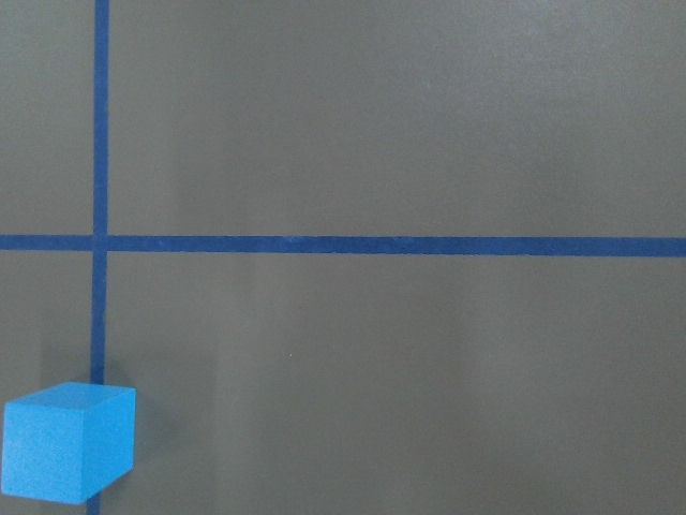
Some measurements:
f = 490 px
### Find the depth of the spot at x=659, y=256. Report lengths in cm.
25.8 centimeters

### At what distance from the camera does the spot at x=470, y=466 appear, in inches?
10.8 inches

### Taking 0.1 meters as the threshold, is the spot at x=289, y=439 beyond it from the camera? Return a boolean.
true

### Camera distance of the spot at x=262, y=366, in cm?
29.4 centimeters

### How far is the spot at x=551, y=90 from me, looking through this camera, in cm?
26.8 centimeters

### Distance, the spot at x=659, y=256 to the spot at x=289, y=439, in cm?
22.7 centimeters

